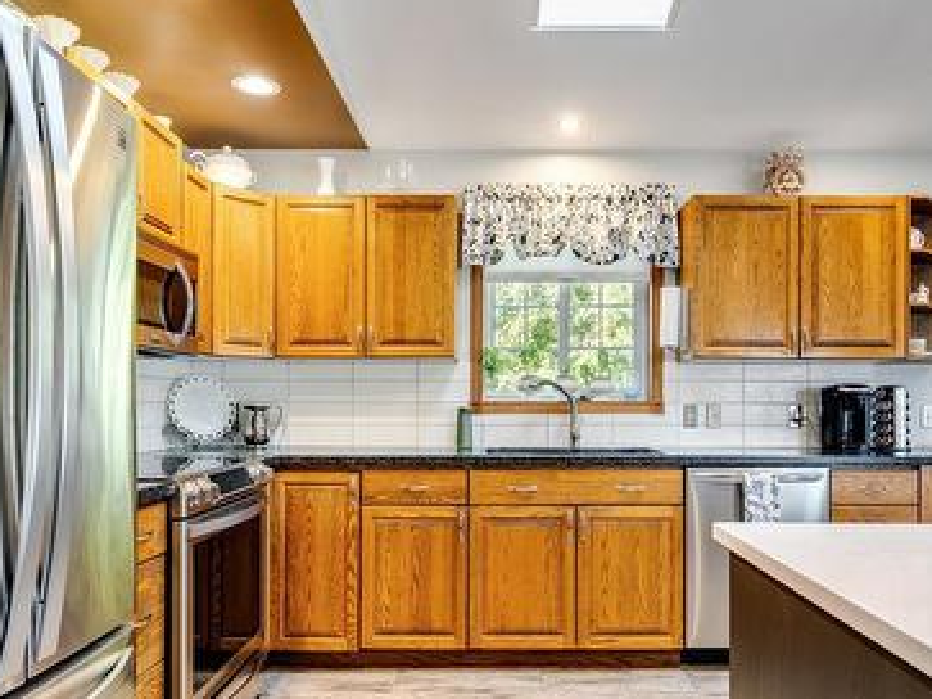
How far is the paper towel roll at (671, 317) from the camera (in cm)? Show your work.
Opposite edges: (673, 285), (672, 349)
Real span ≈ 31.6 cm
Span in pixels = sqrt((673 - 672)^2 + (349 - 285)^2) = 64 px
Focal length ≈ 810 px
Distance = focal length * real span / span in pixels = 810 * 31.6 / 64 = 399.9 cm
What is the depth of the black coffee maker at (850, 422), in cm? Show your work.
Opposite edges: (847, 383), (847, 454)
Real span ≈ 34.0 cm
Span in pixels = 454 - 383 = 71 px
Distance = focal length * real span / span in pixels = 810 * 34.0 / 71 = 387.9 cm
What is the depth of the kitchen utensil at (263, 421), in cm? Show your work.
Opposite edges: (237, 421), (283, 421)
Real span ≈ 22.6 cm
Span in pixels = 283 - 237 = 46 px
Distance = focal length * real span / span in pixels = 810 * 22.6 / 46 = 398.0 cm
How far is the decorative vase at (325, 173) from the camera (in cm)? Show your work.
Opposite edges: (326, 155), (326, 195)
Real span ≈ 19.3 cm
Span in pixels = 195 - 155 = 40 px
Distance = focal length * real span / span in pixels = 810 * 19.3 / 40 = 390.8 cm
